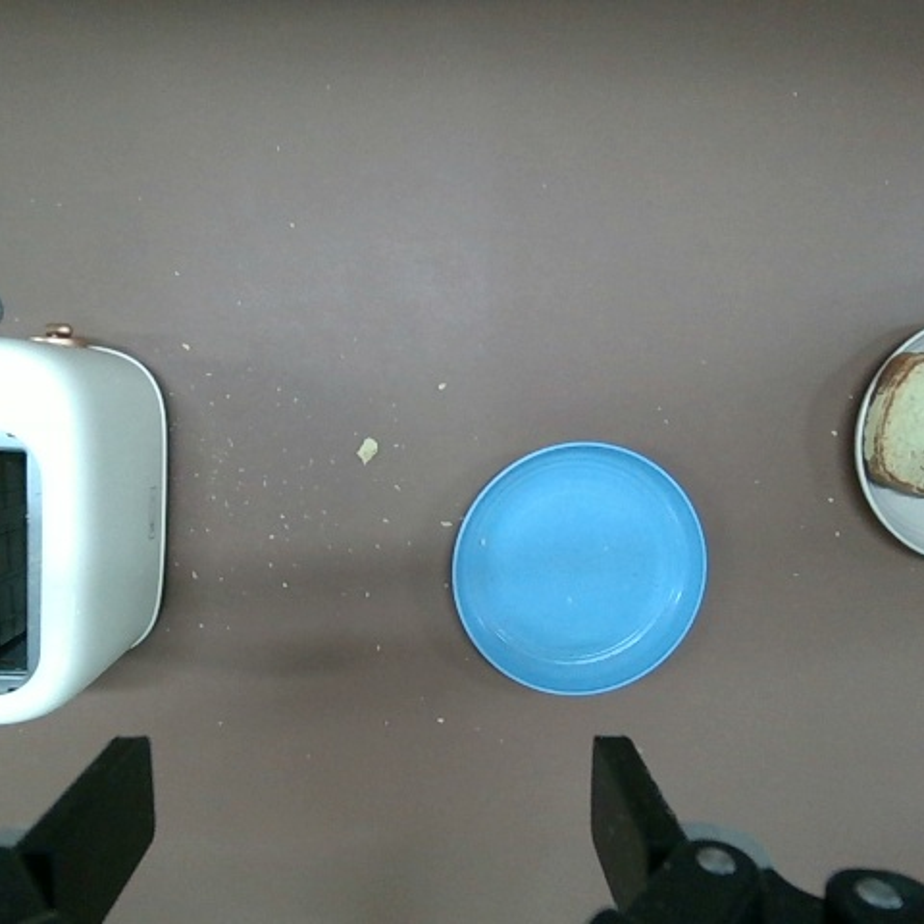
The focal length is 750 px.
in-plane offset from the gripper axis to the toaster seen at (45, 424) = left: 19.8 centimetres, then up: 6.6 centimetres
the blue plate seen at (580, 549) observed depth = 58.9 centimetres
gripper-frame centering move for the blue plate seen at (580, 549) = right: 13.4 centimetres, then down: 3.7 centimetres
